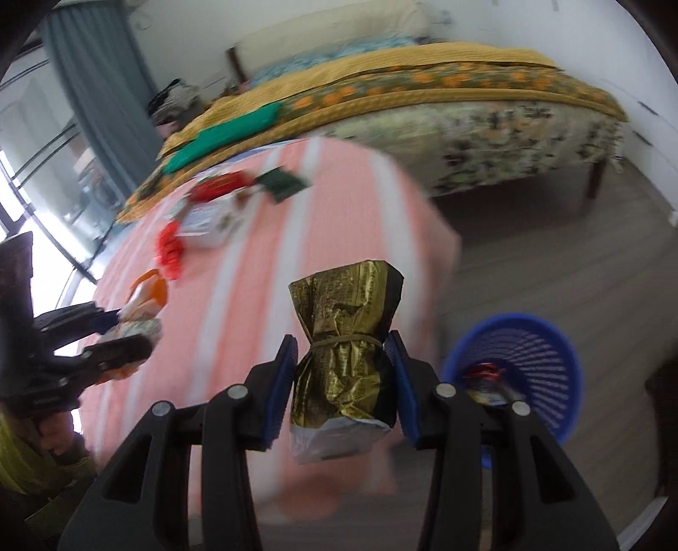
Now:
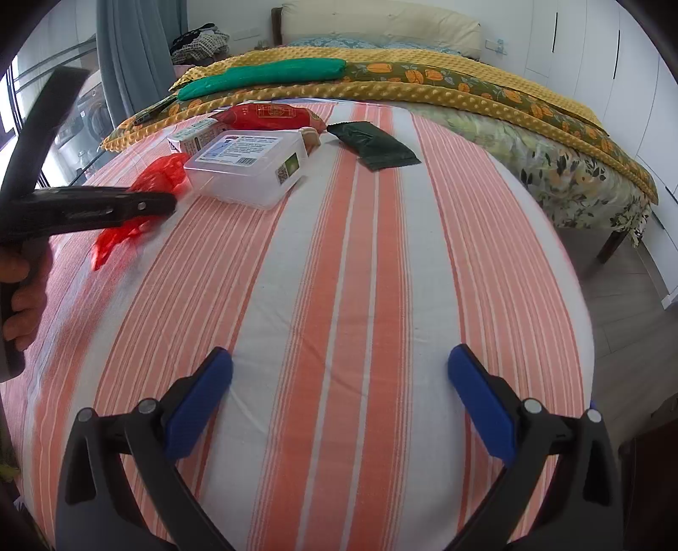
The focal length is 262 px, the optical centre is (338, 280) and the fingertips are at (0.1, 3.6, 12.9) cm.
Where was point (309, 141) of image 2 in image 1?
[243, 195]
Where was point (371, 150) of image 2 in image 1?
[279, 189]
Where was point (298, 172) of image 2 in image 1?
[236, 218]
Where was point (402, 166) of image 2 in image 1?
[297, 194]
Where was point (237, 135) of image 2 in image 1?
[200, 208]
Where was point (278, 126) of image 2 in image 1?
[223, 192]
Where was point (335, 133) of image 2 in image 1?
[261, 182]
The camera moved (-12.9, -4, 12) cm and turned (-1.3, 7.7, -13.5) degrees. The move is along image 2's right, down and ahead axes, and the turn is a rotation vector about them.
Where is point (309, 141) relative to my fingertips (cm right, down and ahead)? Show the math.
Match in image 1: (243, 195)
Lens distortion: too large to triangulate
Depth by eye: about 21.8 cm
Right of the camera: about -2.6 cm
Down from the camera: about -12.9 cm
From the fingertips = (right, down, depth) - fingertips = (-2.6, -12.9, 21.8) - (0.1, 3.6, 12.9) = (-2.7, -16.5, 8.9) cm
Is that point where the fingertips would close? no
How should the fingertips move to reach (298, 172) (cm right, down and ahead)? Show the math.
Match in image 1: (236, 218)
Lens distortion: too large to triangulate
Depth by eye: about 18.3 cm
Right of the camera: about -3.0 cm
Down from the camera: about -8.1 cm
From the fingertips = (right, down, depth) - fingertips = (-3.0, -8.1, 18.3) - (0.1, 3.6, 12.9) = (-3.1, -11.7, 5.4) cm
Is that point where the fingertips would close? no
